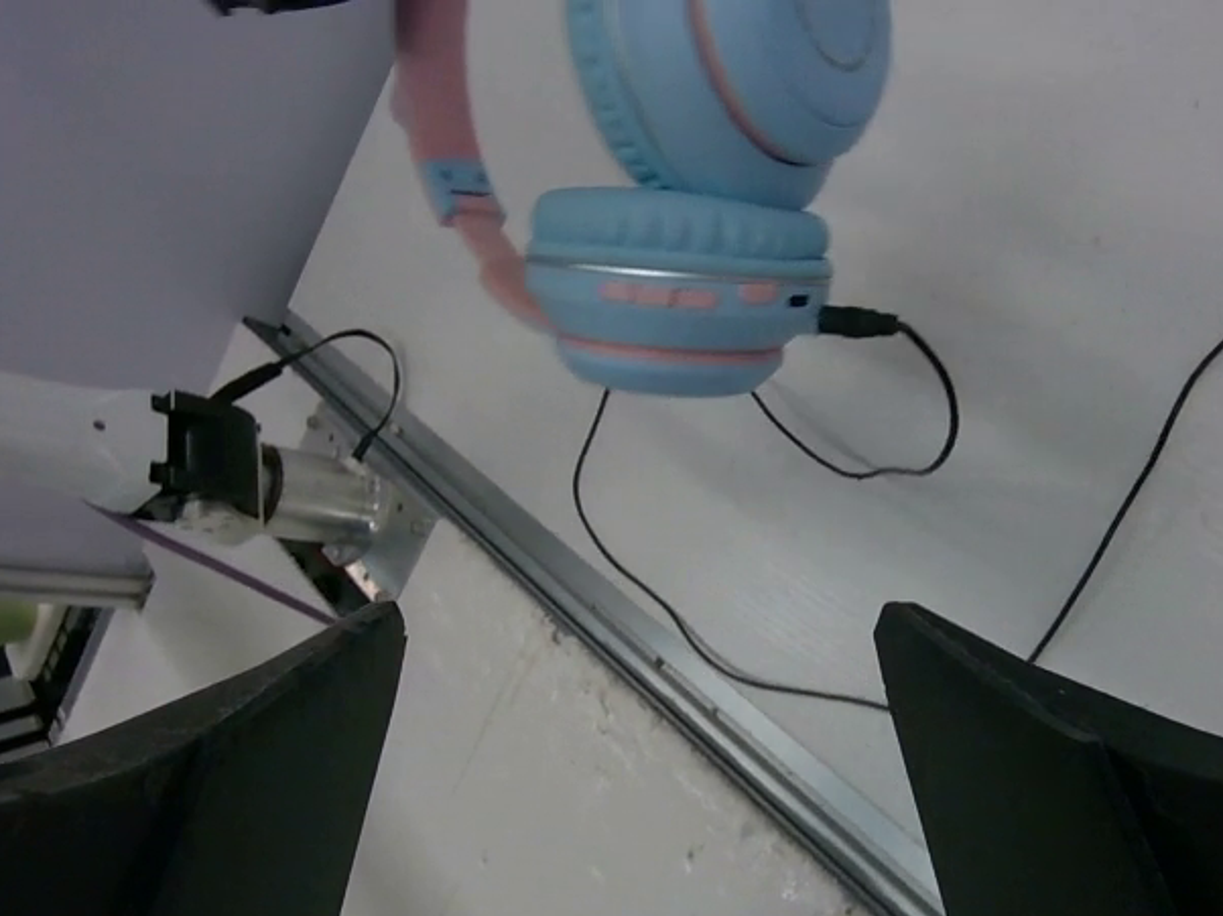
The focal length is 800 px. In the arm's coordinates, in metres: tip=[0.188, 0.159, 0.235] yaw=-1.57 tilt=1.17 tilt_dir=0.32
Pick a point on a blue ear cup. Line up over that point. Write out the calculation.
Blue ear cup: at (671, 293)
Where the gripper would land: (982, 647)
Gap right in the image: about -0.011 m
Gap up in the image: about 0.081 m
Image right, in the arm's axes = (cos(yaw), sin(yaw)) = (cos(-1.57), sin(-1.57)) = (0.001, -1.000)
Image up, in the arm's axes = (-sin(yaw), cos(yaw)) = (1.000, 0.001)
Move = gap right * image right + gap up * image up = -0.011 * (0.001, -1.000) + 0.081 * (1.000, 0.001) = (0.081, 0.011) m
Target = tip + move = (0.188, 0.159) + (0.081, 0.011) = (0.269, 0.170) m
Distance to move = sqrt(0.081^2 + 0.011^2) = 0.082 m
Already lined up (within 0.02 m)? 0.082 >= 0.02, so no
